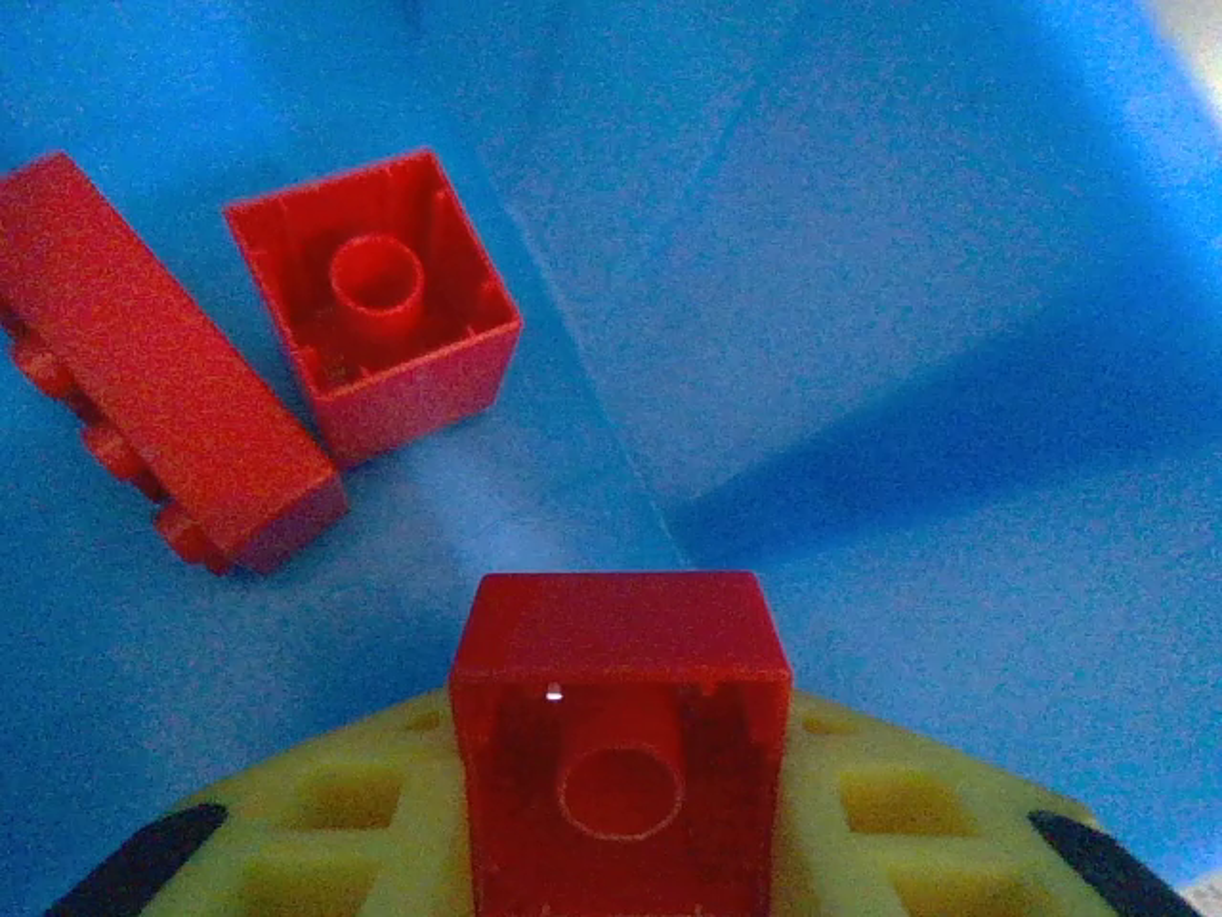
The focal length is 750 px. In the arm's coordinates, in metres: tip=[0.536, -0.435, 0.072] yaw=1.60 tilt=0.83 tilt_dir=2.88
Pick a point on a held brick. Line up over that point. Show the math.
Held brick: at (621, 747)
Going straight down, the gripper lands at: (621, 730)
Offset right in the picture ≈ -0.008 m
Offset up in the picture ≈ -0.001 m
Picture right, in the arm's axes = (cos(yaw), sin(yaw)) = (cos(1.60), sin(1.60)) = (-0.029, 1.000)
Picture up, in the arm's axes = (-sin(yaw), cos(yaw)) = (-1.000, -0.029)
Move = offset right * picture right + offset up * picture up = -0.008 * (-0.029, 1.000) + (-0.001) * (-1.000, -0.029) = (0.001, -0.008) m
Goal = tip + move = (0.536, -0.435) + (0.001, -0.008) = (0.537, -0.443) m
Distance to move = sqrt(0.001^2 + (-0.008)^2) = 0.008 m
Lined up before the move (within 0.02 m)? 0.008 < 0.02, so yes
